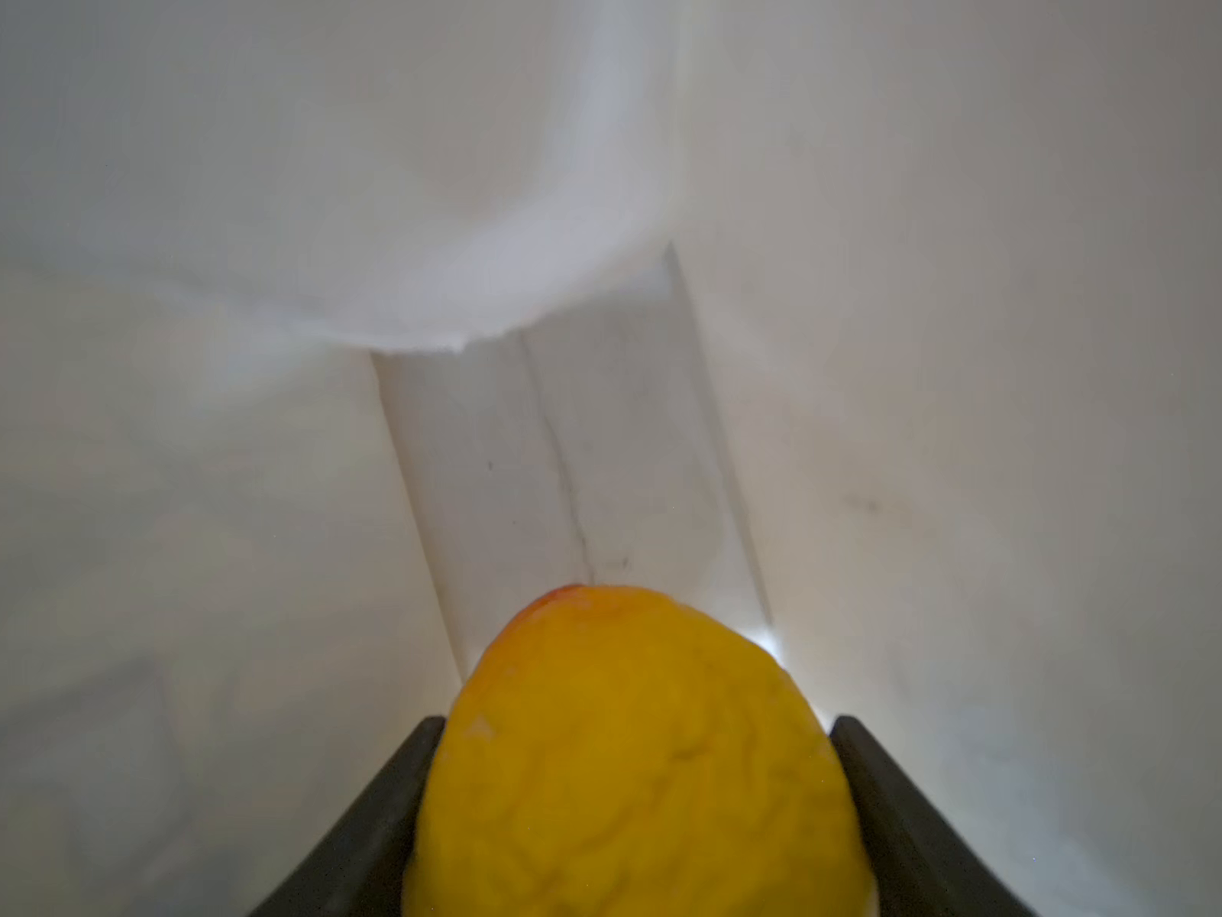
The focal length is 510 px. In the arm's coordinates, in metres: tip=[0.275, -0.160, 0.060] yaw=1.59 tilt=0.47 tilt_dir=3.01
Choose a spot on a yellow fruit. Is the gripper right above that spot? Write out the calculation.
Yellow fruit: at (625, 793)
Where the gripper would land: (618, 650)
Gap right in the picture ≈ -0.003 m
Gap up in the picture ≈ 0.013 m (measured parallel to the ground, though from here the point appears below the landing spot)
Picture right, in the arm's axes = (cos(yaw), sin(yaw)) = (cos(1.59), sin(1.59)) = (-0.019, 1.000)
Picture up, in the arm's axes = (-sin(yaw), cos(yaw)) = (-1.000, -0.019)
Move = gap right × picture right + gap up × picture up = -0.003 × (-0.019, 1.000) + 0.013 × (-1.000, -0.019) = (-0.013, -0.003) m
Goal = tip + move = (0.275, -0.160) + (-0.013, -0.003) = (0.262, -0.163) m
Length of the move = √((-0.013)² + (-0.003)²) = 0.013 m
Lined up (within 0.02 m)? 0.013 < 0.02, so yes
